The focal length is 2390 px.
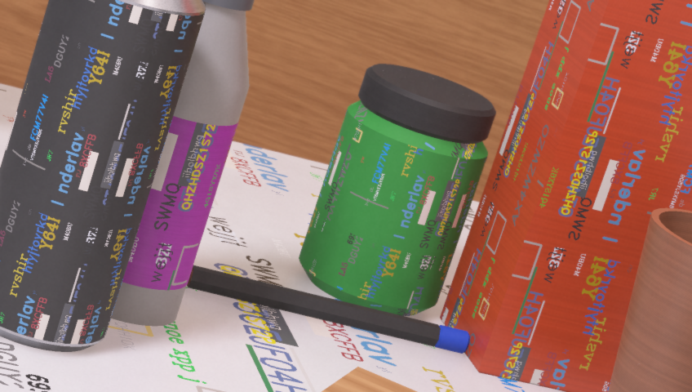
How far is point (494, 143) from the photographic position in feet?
12.030

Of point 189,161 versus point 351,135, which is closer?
point 189,161

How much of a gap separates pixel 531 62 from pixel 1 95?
290mm

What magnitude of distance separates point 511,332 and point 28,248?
0.230 m

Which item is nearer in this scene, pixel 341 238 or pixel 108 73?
pixel 108 73

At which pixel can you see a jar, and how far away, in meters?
(397, 190), 0.988 meters

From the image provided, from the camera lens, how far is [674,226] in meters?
0.928

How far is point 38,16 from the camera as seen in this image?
12.208 feet

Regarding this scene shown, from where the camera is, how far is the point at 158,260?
0.892 meters

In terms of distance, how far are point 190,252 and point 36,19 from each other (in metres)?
2.867

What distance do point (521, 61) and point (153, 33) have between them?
284.6 cm

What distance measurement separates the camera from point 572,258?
966mm

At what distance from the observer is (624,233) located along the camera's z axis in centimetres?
96.8

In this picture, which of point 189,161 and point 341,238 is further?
point 341,238

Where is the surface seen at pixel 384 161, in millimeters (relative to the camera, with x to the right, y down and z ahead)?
(16, -14, 987)

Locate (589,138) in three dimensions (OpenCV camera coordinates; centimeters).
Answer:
(9.7, -2.3, 95.1)

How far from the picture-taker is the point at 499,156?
3.296ft

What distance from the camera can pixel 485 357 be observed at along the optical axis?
97.2 centimetres
